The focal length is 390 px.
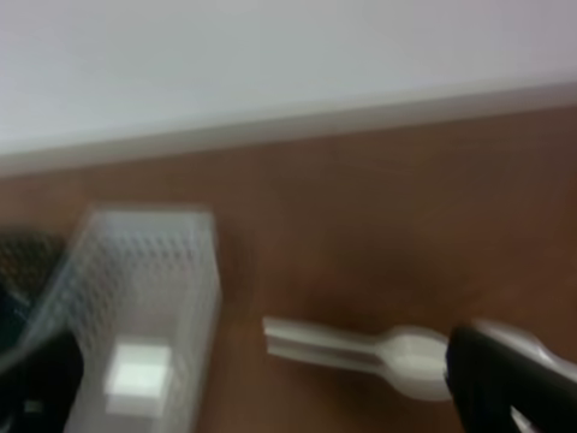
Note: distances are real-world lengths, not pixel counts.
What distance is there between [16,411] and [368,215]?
1.327 feet

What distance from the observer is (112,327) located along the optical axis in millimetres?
369

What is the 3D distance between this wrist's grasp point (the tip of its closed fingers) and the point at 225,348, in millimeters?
279

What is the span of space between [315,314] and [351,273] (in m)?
0.059

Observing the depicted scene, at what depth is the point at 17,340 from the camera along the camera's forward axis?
361 millimetres

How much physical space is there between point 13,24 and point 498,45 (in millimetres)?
617

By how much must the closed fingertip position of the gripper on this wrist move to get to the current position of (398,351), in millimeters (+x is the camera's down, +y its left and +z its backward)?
(83, -103, -251)

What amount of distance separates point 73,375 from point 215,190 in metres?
0.410

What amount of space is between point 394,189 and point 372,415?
255 mm

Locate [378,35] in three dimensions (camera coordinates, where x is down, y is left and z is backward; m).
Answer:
(-0.233, -0.114, -0.509)

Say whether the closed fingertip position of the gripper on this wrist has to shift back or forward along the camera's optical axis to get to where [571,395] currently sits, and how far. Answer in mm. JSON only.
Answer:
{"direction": "back", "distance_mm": 29}

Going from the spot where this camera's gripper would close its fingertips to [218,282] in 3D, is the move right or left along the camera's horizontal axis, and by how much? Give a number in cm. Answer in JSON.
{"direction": "left", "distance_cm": 6.5}

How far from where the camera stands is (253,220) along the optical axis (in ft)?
1.492

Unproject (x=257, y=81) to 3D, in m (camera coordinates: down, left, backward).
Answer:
(-0.186, 0.043, -0.533)

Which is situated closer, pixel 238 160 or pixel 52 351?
pixel 52 351

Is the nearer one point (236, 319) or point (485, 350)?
point (485, 350)

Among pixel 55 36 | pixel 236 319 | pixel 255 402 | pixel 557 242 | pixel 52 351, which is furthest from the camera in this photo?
pixel 55 36

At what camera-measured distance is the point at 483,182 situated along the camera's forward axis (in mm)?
473

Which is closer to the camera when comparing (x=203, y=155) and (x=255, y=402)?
(x=255, y=402)

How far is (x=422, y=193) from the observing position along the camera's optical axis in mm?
468

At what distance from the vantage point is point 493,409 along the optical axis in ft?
0.263

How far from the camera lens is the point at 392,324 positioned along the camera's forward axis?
0.363 m

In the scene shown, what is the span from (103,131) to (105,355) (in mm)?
349

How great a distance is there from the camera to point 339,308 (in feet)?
1.232

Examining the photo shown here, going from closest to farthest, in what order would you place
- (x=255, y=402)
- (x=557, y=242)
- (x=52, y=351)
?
(x=52, y=351) < (x=255, y=402) < (x=557, y=242)

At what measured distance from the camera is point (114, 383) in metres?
0.334

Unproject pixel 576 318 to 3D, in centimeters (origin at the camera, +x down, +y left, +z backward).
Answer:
(8.8, -24.9, -35.8)
